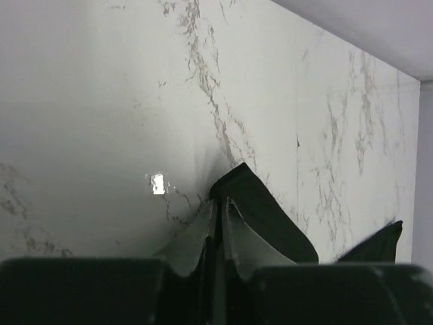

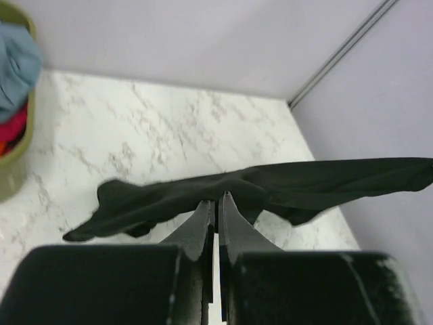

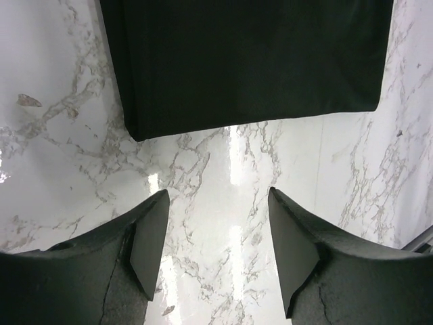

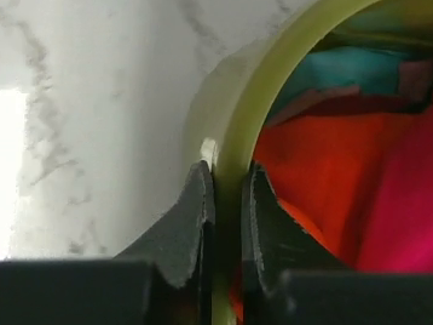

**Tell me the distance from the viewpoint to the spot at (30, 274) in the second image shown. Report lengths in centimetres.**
roughly 3.2 cm

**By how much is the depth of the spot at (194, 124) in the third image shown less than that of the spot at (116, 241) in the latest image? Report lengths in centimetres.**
14.3 cm

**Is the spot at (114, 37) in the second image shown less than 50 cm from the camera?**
nope

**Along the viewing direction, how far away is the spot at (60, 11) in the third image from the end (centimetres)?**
roughly 56.2 cm

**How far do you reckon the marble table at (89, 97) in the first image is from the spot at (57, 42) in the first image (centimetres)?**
roughly 1.9 cm

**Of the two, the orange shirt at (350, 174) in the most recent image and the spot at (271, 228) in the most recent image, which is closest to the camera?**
the spot at (271, 228) in the most recent image

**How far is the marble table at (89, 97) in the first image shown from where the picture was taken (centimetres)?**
roughly 10.5 cm

